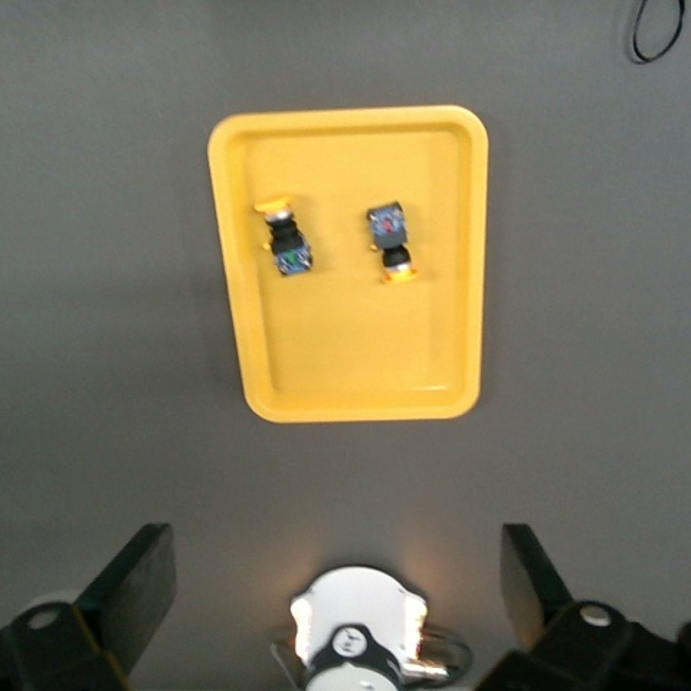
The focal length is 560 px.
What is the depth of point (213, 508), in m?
0.737
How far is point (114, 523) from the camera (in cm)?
75.2
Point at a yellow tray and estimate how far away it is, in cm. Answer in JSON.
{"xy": [339, 344], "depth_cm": 63.6}
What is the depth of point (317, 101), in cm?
53.6
